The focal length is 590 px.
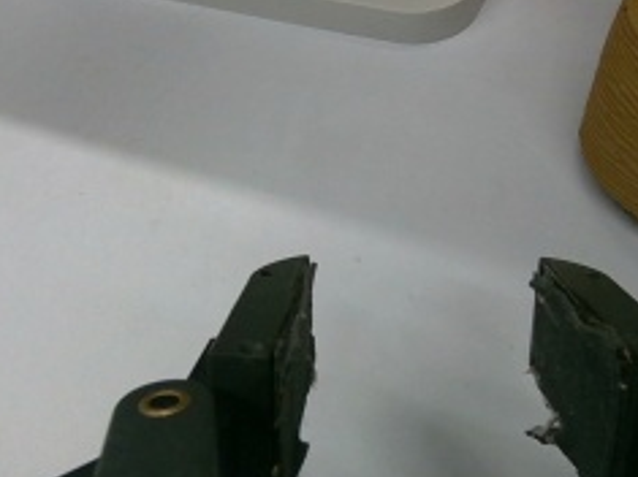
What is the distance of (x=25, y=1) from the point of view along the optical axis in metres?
0.253

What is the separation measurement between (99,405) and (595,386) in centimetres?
11.3

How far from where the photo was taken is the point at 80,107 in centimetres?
20.8

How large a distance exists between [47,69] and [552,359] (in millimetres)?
205

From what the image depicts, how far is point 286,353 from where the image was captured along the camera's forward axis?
0.252ft

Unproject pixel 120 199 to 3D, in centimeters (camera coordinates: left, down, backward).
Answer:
(5.8, -1.1, -18.0)

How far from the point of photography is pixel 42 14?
0.245 metres

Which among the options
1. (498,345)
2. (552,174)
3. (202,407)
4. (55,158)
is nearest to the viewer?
(202,407)

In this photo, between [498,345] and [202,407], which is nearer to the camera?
[202,407]

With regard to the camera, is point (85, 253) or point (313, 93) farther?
point (313, 93)

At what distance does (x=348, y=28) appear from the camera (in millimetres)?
208

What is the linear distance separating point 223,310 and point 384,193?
2.14 inches

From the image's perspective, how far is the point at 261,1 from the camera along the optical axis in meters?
0.218

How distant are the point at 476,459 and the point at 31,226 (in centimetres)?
13.9

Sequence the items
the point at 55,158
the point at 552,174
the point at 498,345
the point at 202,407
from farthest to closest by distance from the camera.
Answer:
the point at 55,158 > the point at 552,174 > the point at 498,345 > the point at 202,407

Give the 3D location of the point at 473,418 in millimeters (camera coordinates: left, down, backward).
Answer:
(-34, 40, -126)

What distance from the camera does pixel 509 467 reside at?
4.66 inches

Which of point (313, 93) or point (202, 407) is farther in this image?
point (313, 93)

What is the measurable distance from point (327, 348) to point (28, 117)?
0.137m

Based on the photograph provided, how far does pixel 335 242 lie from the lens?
0.159m

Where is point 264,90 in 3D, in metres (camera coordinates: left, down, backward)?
(0.017, -0.049, -0.199)

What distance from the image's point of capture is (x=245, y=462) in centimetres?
7.3

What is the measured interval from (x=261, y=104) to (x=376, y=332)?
0.299ft
